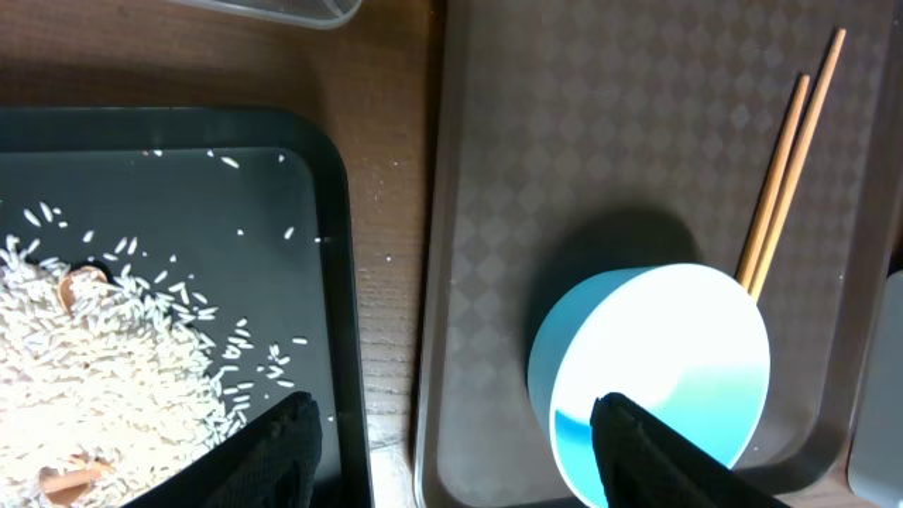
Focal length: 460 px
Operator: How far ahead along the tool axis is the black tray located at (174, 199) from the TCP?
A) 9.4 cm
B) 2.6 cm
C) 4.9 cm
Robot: A
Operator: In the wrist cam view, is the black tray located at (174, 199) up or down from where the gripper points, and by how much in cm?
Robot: 1.5 cm up
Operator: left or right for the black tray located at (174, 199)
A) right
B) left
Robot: B
